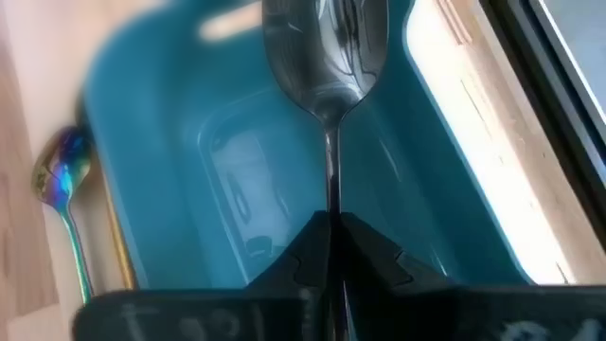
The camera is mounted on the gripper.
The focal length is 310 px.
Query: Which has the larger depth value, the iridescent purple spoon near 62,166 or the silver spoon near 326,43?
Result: iridescent purple spoon
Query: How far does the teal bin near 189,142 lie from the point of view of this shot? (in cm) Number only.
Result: 18.2
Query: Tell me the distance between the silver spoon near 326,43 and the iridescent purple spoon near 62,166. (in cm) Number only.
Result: 17.5
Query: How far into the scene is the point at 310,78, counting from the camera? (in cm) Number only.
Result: 9.1
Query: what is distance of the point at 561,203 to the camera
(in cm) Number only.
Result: 19.0
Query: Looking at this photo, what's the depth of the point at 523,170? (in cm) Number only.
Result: 19.3
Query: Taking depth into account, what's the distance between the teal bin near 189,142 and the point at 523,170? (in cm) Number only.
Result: 20.7
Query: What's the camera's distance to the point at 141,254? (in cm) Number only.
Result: 10.9
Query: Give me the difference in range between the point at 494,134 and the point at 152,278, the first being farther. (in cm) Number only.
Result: 8.7
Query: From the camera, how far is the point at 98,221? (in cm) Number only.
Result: 18.4
